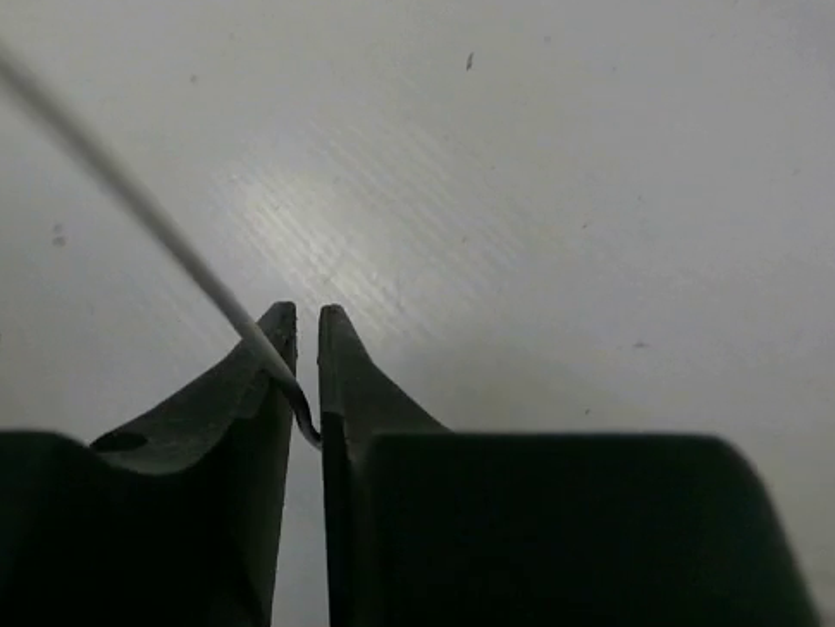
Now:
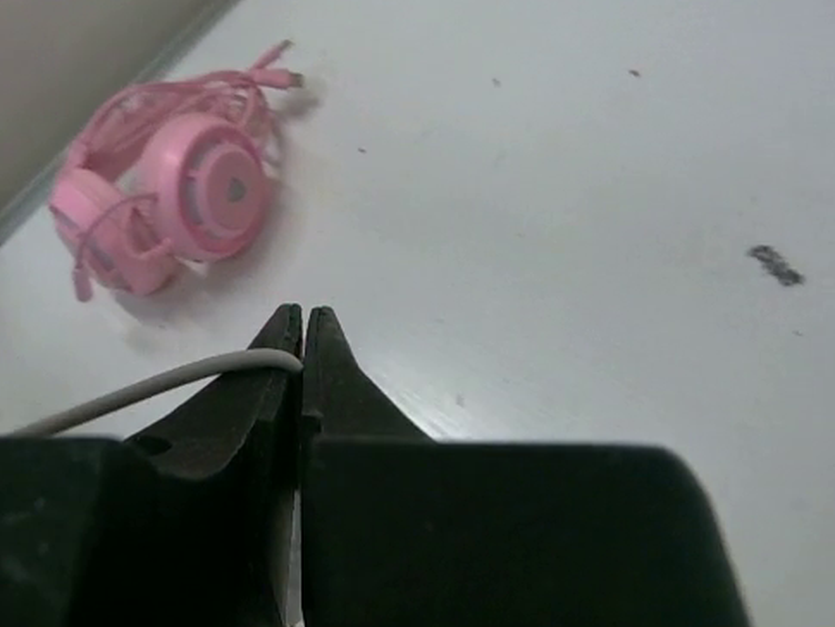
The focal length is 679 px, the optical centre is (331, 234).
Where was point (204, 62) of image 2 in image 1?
out of view
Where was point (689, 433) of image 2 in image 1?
out of view
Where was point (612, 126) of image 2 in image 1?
out of view
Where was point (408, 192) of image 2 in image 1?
out of view
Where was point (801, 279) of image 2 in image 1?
out of view
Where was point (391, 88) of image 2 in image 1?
out of view
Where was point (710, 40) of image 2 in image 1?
out of view
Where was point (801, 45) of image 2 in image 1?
out of view
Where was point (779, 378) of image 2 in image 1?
out of view
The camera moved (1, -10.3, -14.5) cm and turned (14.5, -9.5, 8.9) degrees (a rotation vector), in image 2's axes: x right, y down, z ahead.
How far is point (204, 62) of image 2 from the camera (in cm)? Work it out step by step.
Same point in image 1: out of view, so can't triangulate
Depth ≈ 66.3 cm
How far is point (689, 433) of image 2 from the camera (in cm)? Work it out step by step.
Same point in image 1: out of view, so can't triangulate
Depth ≈ 32.4 cm
